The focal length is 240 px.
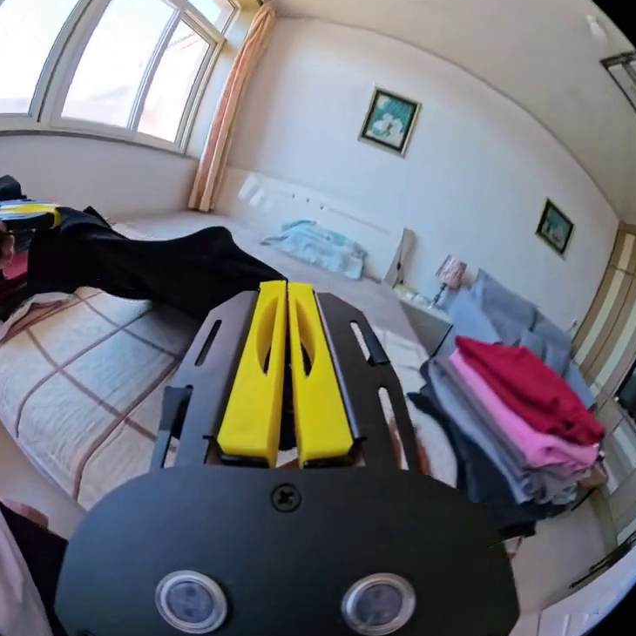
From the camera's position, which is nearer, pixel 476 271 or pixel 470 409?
pixel 470 409

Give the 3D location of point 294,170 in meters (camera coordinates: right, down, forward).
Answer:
(-0.209, -1.448, 2.140)

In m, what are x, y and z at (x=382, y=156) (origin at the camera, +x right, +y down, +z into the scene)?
(0.658, -1.542, 2.026)

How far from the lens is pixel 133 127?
116.8 cm

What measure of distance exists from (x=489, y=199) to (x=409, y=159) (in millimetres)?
930

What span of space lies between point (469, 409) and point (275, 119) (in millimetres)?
2739

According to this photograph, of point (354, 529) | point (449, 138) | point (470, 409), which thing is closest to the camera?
point (354, 529)

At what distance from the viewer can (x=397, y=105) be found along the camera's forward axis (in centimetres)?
181.5

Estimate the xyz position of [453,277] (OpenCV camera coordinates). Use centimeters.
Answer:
(134.4, -39.2, 221.0)

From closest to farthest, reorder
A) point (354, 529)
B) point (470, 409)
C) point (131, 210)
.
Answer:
point (354, 529) → point (470, 409) → point (131, 210)

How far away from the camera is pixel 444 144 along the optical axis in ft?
6.231

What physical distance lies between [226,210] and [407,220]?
72.78 inches

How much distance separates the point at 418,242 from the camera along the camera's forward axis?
228.1cm

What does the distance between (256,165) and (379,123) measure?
1304mm

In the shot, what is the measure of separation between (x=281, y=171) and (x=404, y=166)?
3.958 ft

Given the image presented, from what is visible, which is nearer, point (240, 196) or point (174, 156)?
point (174, 156)

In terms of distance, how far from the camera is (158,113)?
1339 mm

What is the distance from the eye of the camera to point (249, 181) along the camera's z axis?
7.207ft

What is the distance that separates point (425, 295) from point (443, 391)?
7.395 ft

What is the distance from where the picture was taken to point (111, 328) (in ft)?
1.648

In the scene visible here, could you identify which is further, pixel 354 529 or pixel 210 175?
pixel 210 175

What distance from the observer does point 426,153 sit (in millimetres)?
1964

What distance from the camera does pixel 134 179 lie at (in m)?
1.287
